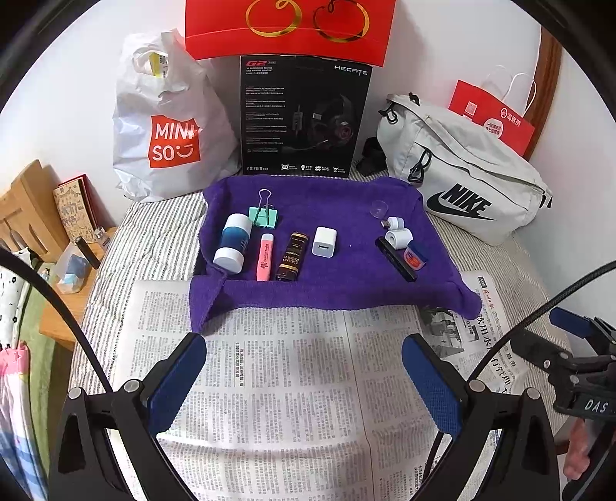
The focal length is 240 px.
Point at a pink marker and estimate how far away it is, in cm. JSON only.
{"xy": [264, 266], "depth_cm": 27.7}
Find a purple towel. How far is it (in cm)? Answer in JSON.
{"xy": [358, 261], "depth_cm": 30.9}
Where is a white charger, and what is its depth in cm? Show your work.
Location: (323, 244)
Edges: (322, 256), (326, 228)
Span in the image = sqrt((326 - 322)^2 + (256 - 228)^2) = 28 px
Real span ≈ 3.7 cm
Distance from the camera = focal length * real span / span in the image = 240 * 3.7 / 28 = 31.7 cm
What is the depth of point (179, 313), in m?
0.243
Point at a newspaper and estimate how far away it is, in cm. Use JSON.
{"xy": [302, 404], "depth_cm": 20.1}
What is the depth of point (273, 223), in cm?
32.9
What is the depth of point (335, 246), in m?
0.321
